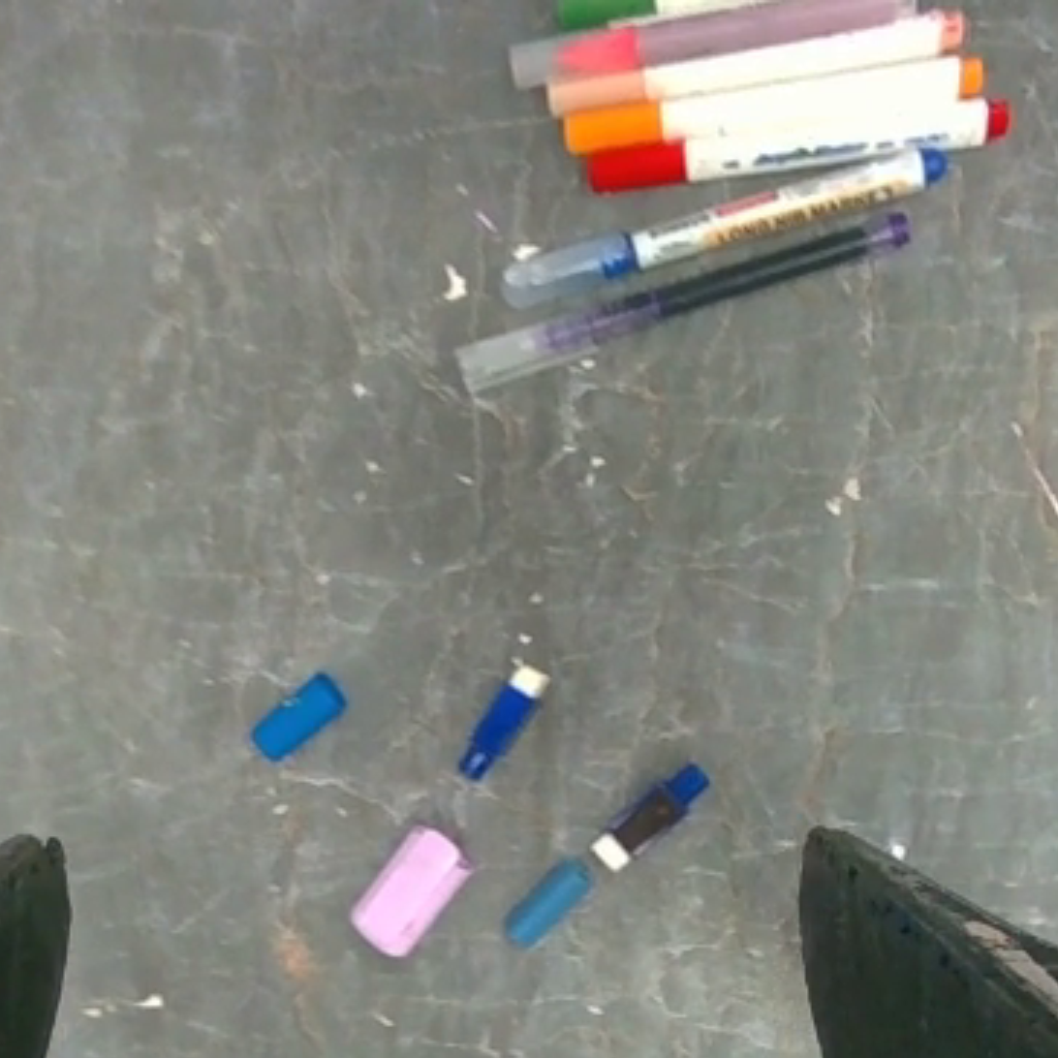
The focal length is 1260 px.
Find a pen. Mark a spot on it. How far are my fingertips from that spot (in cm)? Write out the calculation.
Where the fingertips would meet: at (427, 859), depth ≈ 14.9 cm
Pen: at (498, 361), depth ≈ 40.0 cm
Forward = object depth − fingertip depth = 40.0 − 14.9 = 25.1 cm
Right of the fingertips ≈ 1.9 cm
Down from the fingertips ≈ -12.7 cm
Straight-line distance = √(forward² + right² + down²) = √(25.1² + 1.9² + (-12.7)²) = 28.2 cm
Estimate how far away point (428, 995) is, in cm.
41.9
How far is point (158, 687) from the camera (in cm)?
44.1
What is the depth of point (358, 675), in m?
0.42
